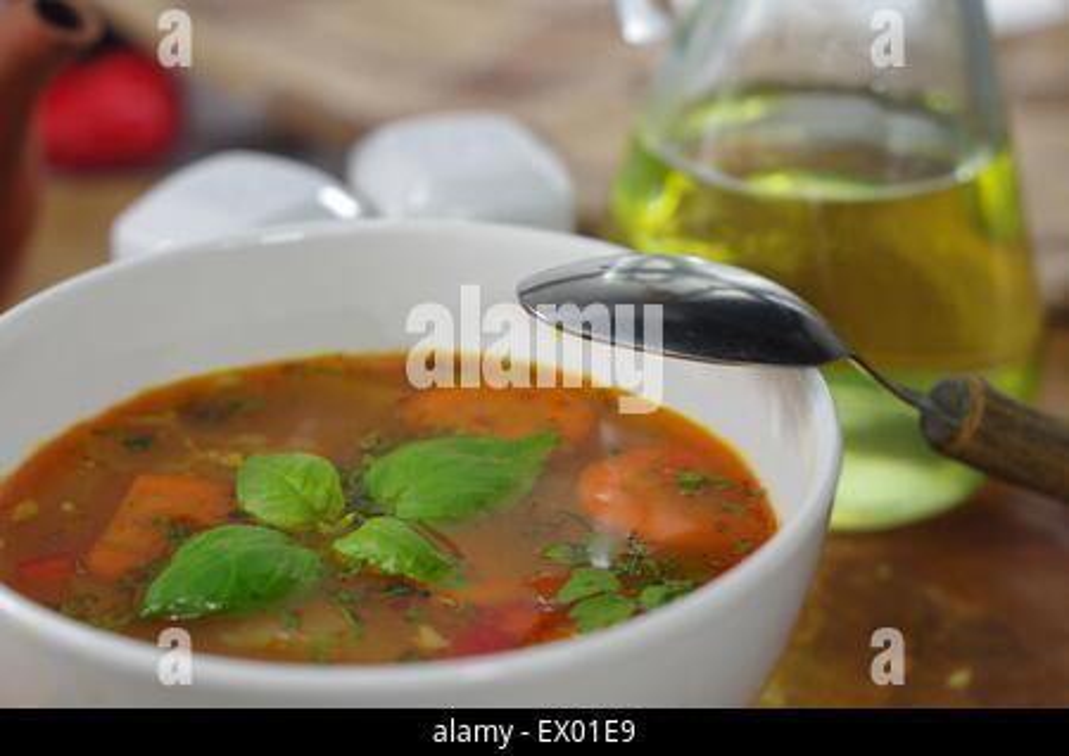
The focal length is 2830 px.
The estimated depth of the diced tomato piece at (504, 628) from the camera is 44.6 cm.
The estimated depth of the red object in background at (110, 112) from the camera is 74.9 cm.
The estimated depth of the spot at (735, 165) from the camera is 58.9 cm.
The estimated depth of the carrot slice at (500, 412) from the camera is 51.6 cm.
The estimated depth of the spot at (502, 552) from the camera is 46.6 cm.
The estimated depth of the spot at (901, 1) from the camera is 58.8 cm.
